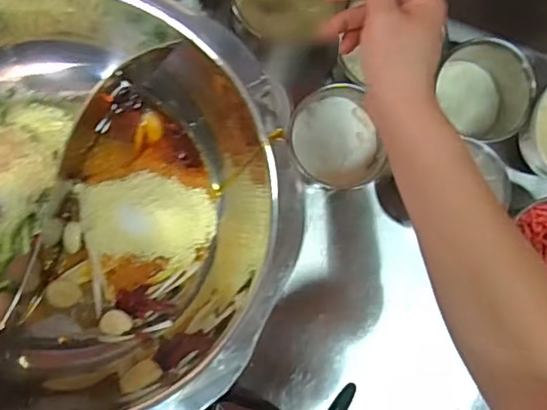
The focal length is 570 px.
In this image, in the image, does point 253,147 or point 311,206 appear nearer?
point 253,147

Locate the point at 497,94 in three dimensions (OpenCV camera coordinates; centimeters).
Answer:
(28.1, -13.9, 74.5)

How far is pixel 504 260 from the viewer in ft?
1.42

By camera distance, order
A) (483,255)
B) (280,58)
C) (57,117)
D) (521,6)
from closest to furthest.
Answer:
(483,255)
(57,117)
(280,58)
(521,6)

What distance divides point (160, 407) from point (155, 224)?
15.9 cm

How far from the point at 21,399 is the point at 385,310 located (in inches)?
25.47

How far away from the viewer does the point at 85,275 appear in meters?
0.48

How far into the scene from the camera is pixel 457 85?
0.75m

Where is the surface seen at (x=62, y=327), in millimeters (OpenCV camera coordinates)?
(-182, 105, 475)

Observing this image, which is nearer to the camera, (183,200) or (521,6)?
(183,200)

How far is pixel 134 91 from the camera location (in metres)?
0.51

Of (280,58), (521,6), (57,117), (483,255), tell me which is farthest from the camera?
(521,6)

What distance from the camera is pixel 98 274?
0.47m

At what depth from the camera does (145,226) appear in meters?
0.49

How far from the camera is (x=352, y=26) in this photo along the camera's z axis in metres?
0.53

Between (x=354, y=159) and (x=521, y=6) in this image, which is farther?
(x=521, y=6)

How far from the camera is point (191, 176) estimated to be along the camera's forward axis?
1.685ft

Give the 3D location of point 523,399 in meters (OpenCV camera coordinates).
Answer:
(0.173, 0.136, 0.410)

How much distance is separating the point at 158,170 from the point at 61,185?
0.09 m

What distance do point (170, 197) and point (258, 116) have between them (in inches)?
4.41

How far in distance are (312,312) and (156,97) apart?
0.35 metres

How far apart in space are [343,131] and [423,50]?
9.05 inches

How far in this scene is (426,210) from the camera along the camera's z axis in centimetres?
47.1
